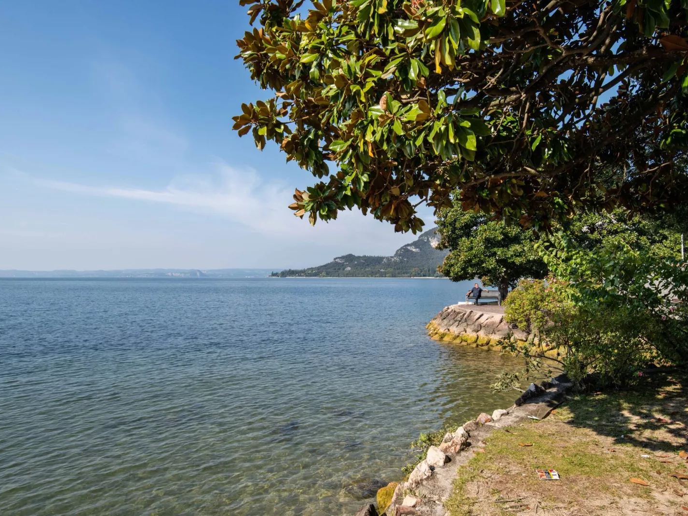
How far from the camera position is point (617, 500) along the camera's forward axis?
503 centimetres

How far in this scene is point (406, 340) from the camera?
88.5 ft

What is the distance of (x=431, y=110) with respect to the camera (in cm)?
372

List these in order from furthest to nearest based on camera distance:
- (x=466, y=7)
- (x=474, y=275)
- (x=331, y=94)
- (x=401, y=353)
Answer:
1. (x=474, y=275)
2. (x=401, y=353)
3. (x=331, y=94)
4. (x=466, y=7)

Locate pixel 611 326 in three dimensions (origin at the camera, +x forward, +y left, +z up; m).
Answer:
(8.88, -5.55, -1.43)

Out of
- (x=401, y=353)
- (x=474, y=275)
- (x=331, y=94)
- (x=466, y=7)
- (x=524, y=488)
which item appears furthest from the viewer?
(x=474, y=275)

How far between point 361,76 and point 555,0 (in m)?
2.23

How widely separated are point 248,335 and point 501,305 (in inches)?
711

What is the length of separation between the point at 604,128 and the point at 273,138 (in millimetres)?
5123

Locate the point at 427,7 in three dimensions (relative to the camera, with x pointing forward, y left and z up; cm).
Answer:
(344, -68, 202)

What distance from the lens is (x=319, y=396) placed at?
14.3 meters

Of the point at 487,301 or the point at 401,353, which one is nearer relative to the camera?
the point at 401,353

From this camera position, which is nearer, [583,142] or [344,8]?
[344,8]

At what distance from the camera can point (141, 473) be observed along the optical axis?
883 centimetres

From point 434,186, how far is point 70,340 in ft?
97.3

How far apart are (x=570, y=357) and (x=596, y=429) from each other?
8.54ft

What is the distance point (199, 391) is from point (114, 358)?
905cm

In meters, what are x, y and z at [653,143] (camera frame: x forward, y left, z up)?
(7.30, -5.26, 1.95)

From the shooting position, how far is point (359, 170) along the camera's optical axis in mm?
4687

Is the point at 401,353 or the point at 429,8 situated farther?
the point at 401,353

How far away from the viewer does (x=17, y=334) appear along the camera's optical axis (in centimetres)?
2973

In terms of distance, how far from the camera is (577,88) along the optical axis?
6.81 metres

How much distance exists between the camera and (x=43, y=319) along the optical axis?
4039 cm
